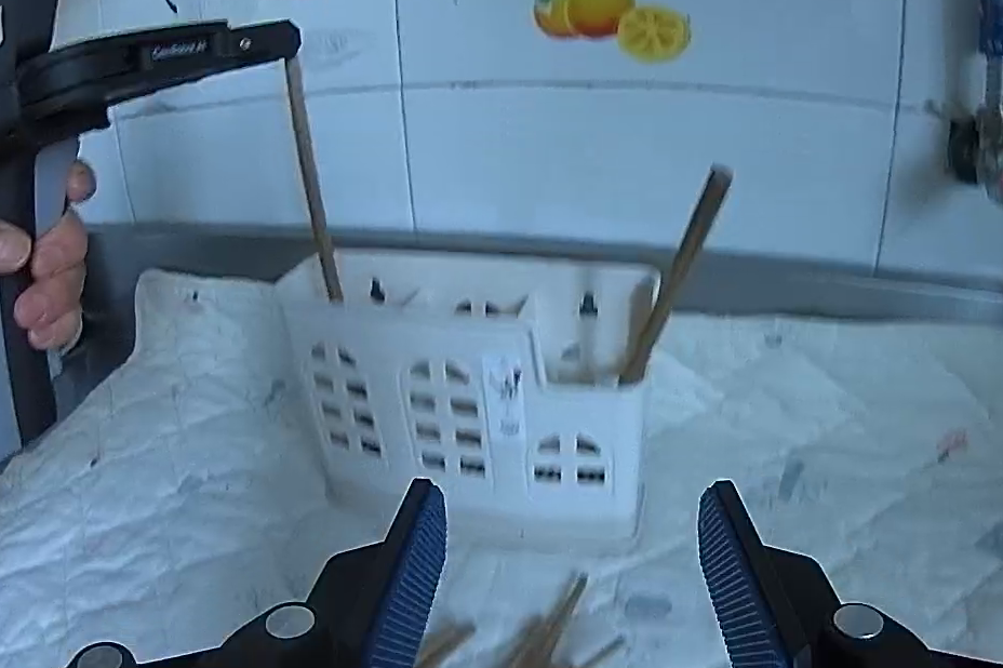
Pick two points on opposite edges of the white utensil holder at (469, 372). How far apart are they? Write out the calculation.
True span ≈ 15.7 cm
Opposite edges: (454, 534), (470, 255)
Apparent span = sqrt((470 - 454)^2 + (534 - 255)^2) = 279 px
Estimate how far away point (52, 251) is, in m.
0.19
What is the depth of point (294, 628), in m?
0.07
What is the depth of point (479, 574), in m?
0.34
